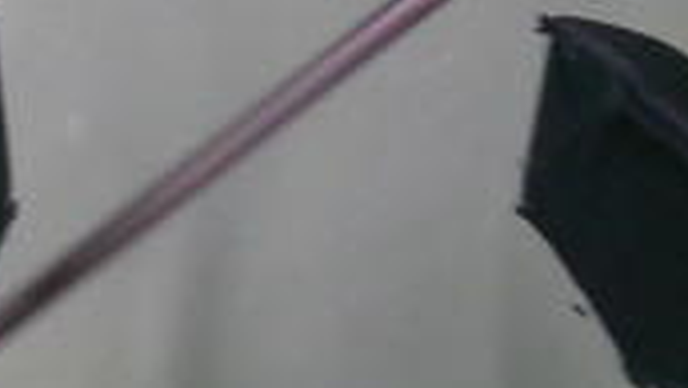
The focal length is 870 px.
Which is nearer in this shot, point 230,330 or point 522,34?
point 230,330

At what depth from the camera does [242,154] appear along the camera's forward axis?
192 mm

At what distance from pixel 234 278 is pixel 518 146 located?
2.80 inches

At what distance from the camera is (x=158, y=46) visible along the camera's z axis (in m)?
0.196

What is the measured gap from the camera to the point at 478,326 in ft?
0.627

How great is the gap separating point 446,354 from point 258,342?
0.039 meters

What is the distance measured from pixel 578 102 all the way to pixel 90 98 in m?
0.119

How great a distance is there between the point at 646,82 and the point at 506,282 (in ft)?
0.338

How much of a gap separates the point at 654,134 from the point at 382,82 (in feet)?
0.377

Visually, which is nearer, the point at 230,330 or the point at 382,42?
the point at 230,330

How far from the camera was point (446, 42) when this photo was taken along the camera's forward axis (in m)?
0.208

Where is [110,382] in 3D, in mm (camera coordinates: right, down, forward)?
(-48, 39, 175)

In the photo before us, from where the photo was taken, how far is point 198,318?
0.595 ft

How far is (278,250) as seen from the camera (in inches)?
7.40

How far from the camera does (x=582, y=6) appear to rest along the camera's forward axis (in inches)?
8.53

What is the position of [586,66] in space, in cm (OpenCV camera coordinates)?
(2.7, -1.5, 10.5)

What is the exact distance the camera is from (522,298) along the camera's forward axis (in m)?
0.195

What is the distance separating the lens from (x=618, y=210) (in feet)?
0.323

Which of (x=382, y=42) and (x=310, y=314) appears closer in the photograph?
(x=310, y=314)

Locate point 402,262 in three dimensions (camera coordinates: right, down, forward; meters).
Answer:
(0.012, 0.014, 0.192)

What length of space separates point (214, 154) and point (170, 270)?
0.090 ft
